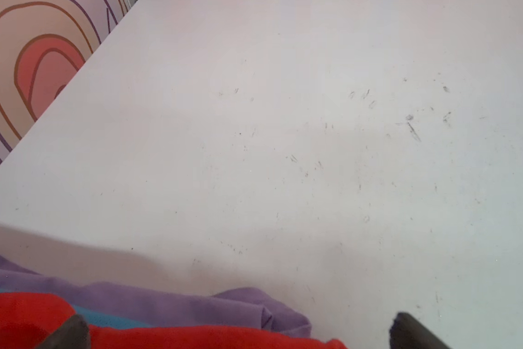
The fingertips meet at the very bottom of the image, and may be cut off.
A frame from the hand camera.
the purple cloth at (130, 293) from gripper fingertips (mm): 85
